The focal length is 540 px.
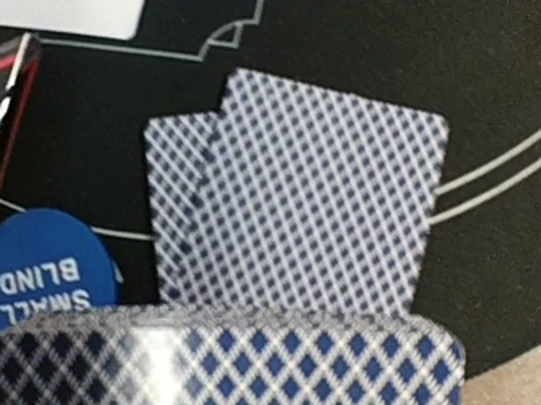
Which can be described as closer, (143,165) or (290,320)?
(290,320)

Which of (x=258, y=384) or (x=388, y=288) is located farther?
(x=388, y=288)

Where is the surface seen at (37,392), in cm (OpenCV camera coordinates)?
(-2.7, 2.3, 5.6)

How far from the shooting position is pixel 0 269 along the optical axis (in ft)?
0.491

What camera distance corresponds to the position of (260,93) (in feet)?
0.483

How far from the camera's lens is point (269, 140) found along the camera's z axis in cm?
14.6

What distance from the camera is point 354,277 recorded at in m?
0.141

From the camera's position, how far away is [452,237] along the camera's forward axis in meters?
0.143

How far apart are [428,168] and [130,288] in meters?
0.090

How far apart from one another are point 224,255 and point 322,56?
6.3 cm

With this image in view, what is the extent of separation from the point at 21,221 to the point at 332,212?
92 mm

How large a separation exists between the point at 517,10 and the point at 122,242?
0.138 metres

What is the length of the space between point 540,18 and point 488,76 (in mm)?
28

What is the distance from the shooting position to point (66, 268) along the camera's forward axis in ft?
0.484

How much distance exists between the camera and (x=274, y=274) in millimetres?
143

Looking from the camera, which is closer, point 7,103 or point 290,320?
point 290,320

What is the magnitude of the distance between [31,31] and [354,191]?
4.58 inches

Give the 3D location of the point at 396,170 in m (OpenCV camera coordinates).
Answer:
(0.034, -0.009, 0.143)

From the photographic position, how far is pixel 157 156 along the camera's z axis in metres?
0.148

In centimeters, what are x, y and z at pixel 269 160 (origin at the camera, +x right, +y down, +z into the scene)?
(0.0, -1.1, 14.6)

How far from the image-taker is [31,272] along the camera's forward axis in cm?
14.8
